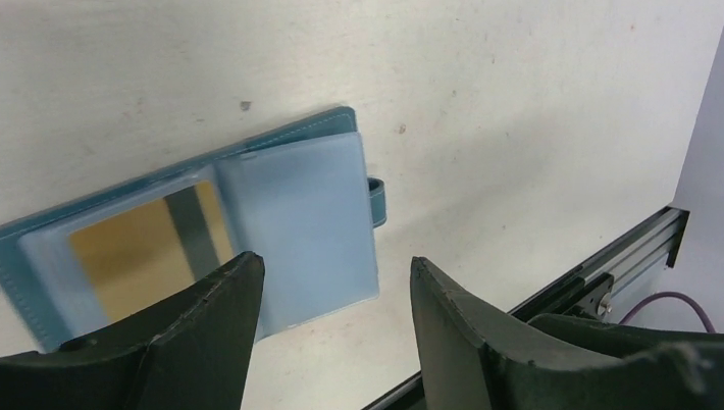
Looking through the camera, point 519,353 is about 6.9 centimeters away.
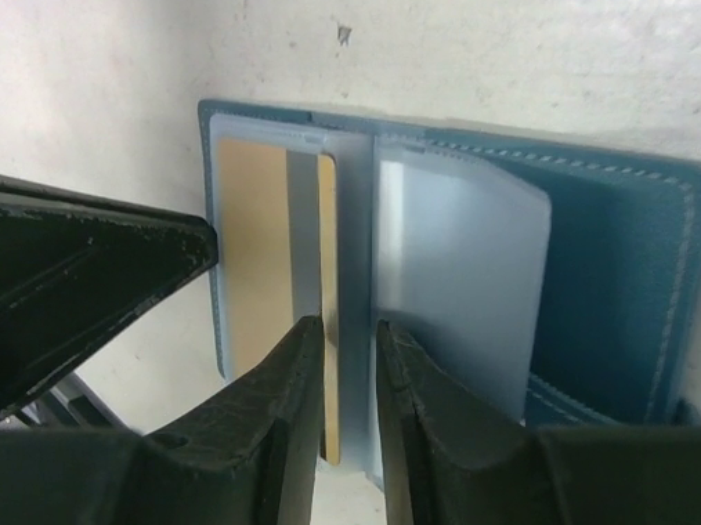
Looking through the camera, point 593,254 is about 11.1 centimeters away.
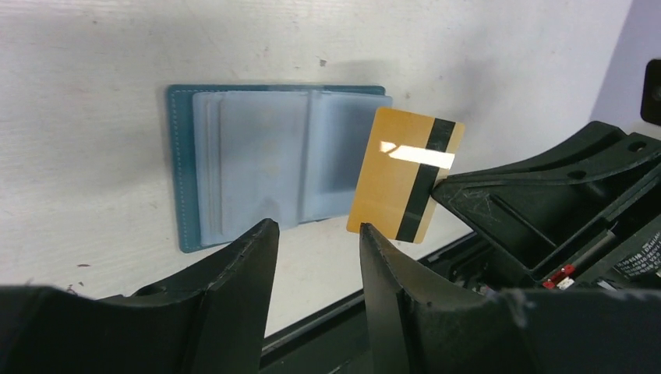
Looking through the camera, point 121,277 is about 19.8 centimeters away.
